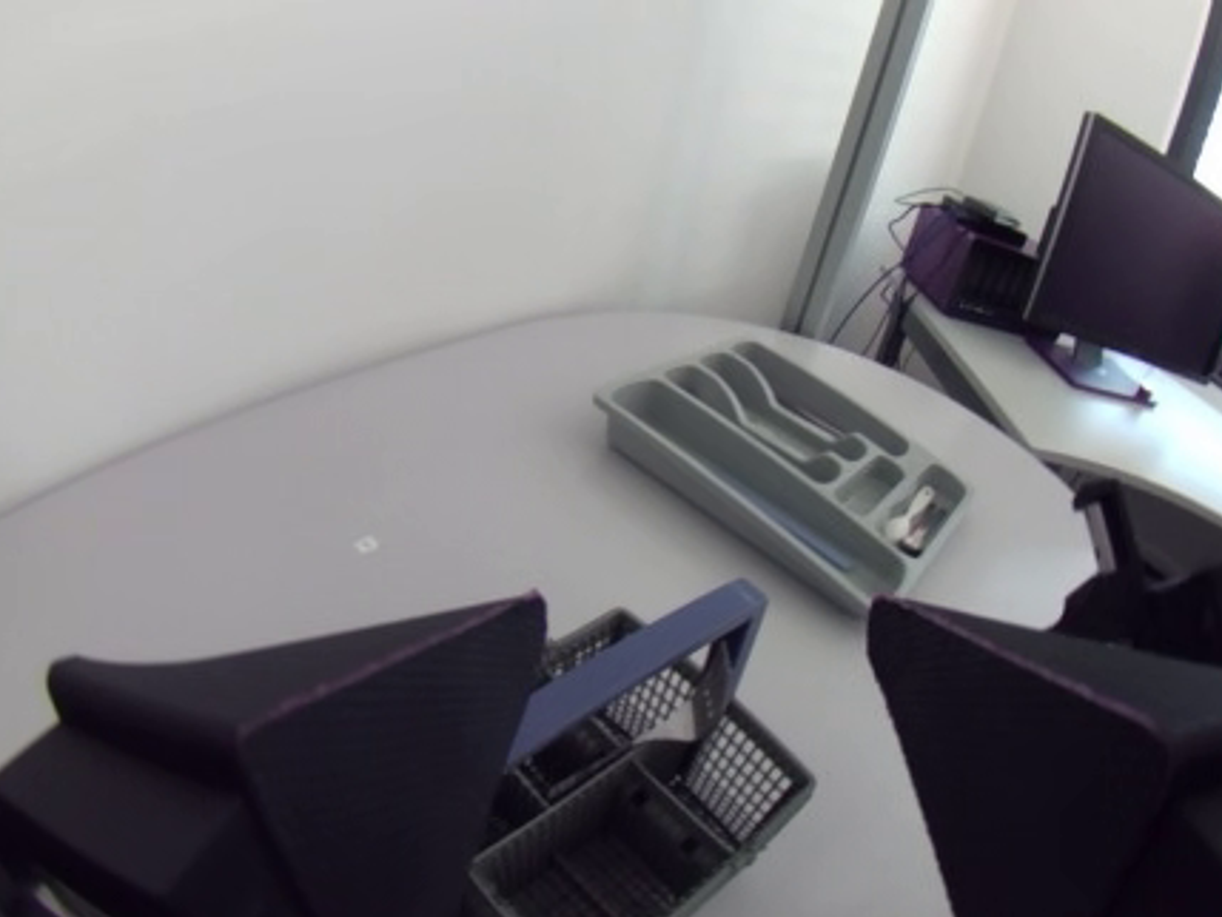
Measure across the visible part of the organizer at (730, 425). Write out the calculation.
Real size ≈ 35.7 cm
Edges: (658, 370), (929, 560)
Size in the image = √((929 − 658)² + (560 − 370)²) = 331 px
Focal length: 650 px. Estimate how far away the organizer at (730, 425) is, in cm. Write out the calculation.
Distance = focal length × real size ÷ size in the image = 650 × 35.7 ÷ 331 = 70.1 cm
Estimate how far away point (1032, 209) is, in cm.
187.3
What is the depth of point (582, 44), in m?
0.673
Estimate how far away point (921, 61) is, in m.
1.355
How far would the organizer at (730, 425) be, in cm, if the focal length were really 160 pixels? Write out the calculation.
Distance = focal length × real size ÷ size in the image = 160 × 35.7 ÷ 331 = 17.3 cm
